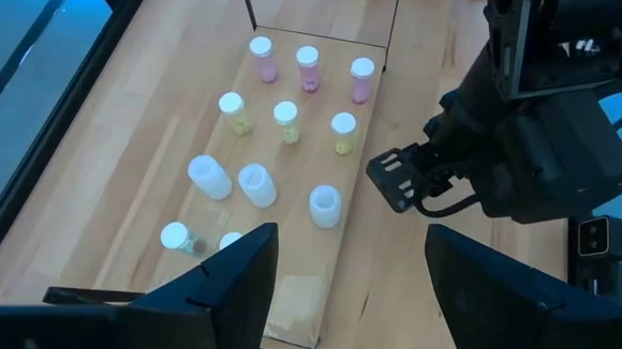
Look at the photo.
For this image, determine the depth of the point at x=327, y=162. Answer in mm.
435
Could you check which is nearer to the camera, the point at x=497, y=65 or the point at x=395, y=224?
point at x=497, y=65
The point at x=209, y=241 or the point at x=591, y=16: which one is farther away from the camera?
point at x=209, y=241
Say the depth of the point at x=224, y=208. Answer in mm.
419
